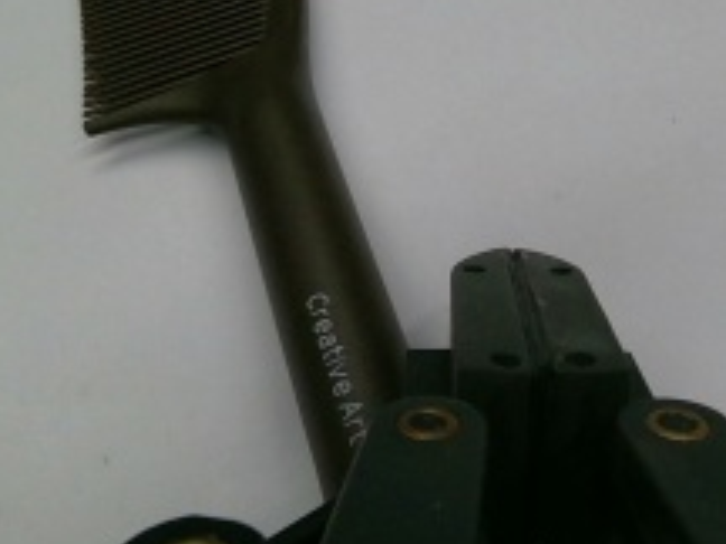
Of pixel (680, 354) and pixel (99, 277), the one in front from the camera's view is pixel (680, 354).
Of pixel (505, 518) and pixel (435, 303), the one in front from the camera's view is pixel (505, 518).
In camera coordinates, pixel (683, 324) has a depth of 12 cm.
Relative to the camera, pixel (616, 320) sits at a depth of 12 cm.
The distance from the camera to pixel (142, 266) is 14 cm.
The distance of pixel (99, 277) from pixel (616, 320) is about 9 cm.
